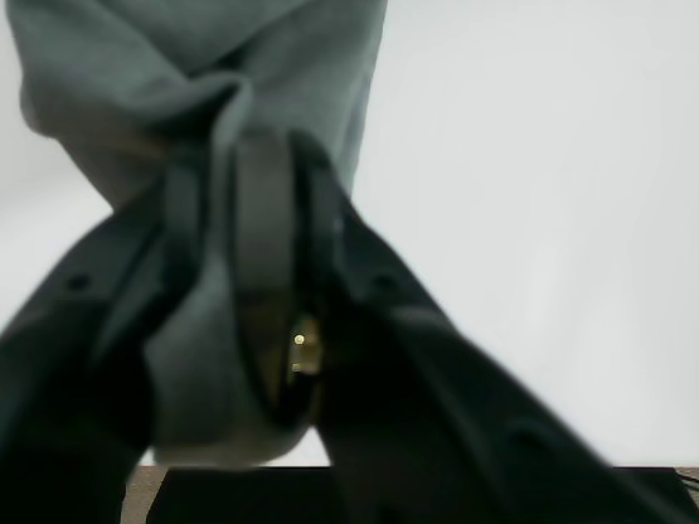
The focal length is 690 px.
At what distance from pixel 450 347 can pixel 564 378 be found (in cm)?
15.5

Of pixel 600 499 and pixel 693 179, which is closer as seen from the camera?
pixel 600 499

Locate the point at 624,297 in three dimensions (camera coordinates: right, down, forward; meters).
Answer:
(0.077, 0.010, 0.212)

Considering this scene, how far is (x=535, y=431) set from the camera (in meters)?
0.068

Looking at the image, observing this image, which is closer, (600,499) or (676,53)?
(600,499)

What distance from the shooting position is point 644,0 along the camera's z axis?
7.30 inches

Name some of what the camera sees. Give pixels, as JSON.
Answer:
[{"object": "narrow twisted point", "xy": [231, 120]}]

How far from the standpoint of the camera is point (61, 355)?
0.070 metres

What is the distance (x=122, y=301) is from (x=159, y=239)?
0.045 ft

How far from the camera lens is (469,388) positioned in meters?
0.072

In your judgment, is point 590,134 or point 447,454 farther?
point 590,134

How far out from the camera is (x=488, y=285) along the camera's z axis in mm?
216

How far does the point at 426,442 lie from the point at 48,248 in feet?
0.629

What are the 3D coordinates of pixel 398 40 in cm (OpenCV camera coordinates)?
(1.3, -6.3, 19.5)

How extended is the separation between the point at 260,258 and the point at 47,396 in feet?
0.115

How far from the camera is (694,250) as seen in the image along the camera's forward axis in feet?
0.674

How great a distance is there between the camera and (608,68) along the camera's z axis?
19.2 cm

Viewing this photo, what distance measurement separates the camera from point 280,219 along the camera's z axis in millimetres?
94
